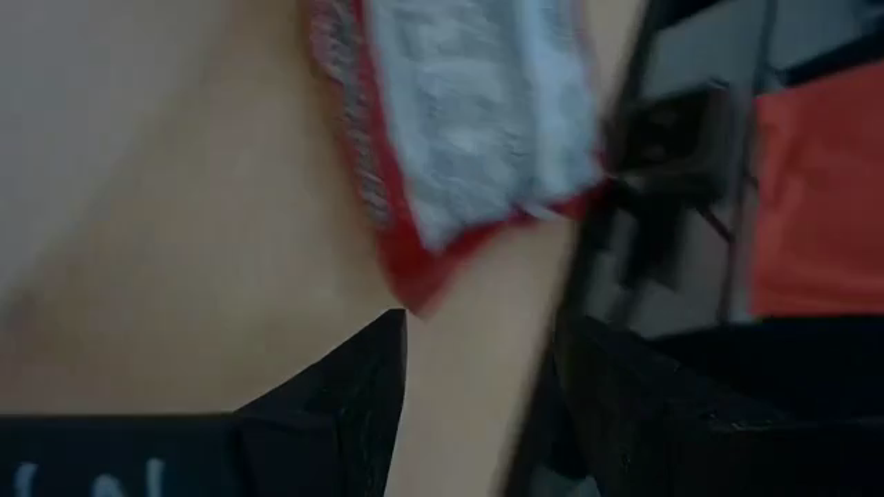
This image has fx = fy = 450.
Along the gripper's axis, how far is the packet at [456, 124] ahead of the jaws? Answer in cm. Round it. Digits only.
4
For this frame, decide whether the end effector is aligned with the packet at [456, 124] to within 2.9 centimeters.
no
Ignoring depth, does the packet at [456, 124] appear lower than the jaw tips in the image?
no
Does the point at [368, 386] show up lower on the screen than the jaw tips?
yes
